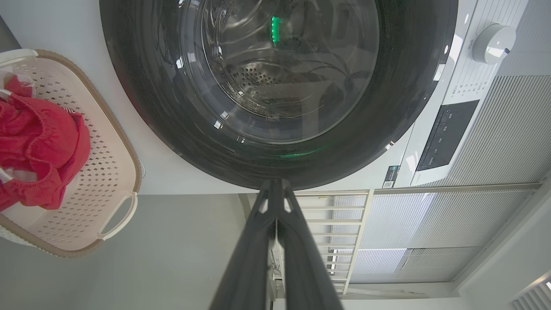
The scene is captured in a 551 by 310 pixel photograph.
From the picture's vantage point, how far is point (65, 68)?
0.31 metres

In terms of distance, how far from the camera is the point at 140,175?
0.43 m

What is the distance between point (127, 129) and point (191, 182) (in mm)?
169

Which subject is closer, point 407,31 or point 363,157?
point 407,31

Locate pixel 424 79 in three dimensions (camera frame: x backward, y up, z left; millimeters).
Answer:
(-280, 97, -203)

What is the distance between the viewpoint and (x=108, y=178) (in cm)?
41.6

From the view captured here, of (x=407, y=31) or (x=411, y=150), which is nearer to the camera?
(x=407, y=31)

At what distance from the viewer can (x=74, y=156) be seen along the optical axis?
1.095ft

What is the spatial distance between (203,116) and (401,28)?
1.083 feet

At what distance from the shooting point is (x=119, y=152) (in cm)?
41.0

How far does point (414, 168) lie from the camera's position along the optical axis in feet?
1.42

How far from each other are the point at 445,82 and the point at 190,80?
1.372 ft

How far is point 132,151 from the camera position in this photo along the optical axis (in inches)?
16.31

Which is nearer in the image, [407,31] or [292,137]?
[407,31]

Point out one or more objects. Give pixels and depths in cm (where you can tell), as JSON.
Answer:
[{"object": "basket", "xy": [107, 168], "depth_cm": 41.6}, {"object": "door", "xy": [142, 99], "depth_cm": 32.8}, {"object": "clothes", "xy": [38, 141]}]

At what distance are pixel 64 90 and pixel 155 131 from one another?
6.35 inches

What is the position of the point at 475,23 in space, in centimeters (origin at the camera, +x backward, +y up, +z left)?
(-27.3, 17.8, -27.8)

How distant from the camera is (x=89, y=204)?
15.21 inches
